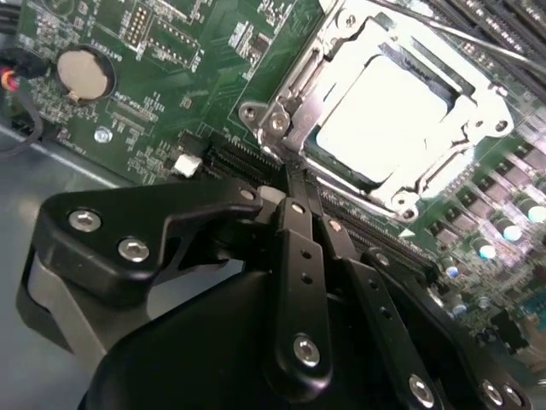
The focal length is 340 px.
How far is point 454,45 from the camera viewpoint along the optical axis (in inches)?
5.07

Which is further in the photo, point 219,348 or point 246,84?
point 246,84

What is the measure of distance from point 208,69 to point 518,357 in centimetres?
22.5

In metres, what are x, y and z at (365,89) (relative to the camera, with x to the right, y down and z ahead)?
(0.037, -0.045, 0.133)

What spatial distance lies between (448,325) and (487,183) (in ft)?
0.299

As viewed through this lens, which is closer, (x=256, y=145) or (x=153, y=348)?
(x=153, y=348)

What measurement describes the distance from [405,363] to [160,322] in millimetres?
50

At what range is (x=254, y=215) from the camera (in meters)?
0.110

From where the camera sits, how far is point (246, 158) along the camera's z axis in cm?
15.8

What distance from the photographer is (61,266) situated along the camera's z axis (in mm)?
66

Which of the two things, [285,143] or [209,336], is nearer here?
[209,336]

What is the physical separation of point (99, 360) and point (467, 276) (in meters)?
0.195

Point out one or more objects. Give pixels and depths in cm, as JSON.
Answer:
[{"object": "lowered cpu cover", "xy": [337, 64], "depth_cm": 13.0}, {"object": "bright silver metal cover", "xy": [478, 128], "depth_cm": 14.1}, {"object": "green board", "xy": [197, 77], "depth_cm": 14.1}]

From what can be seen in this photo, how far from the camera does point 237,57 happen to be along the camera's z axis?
136 millimetres

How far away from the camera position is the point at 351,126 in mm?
141

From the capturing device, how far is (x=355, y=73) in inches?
5.14

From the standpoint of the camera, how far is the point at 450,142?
145 mm

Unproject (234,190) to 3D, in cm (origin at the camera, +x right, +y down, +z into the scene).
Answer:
(-1.2, -0.4, 10.9)
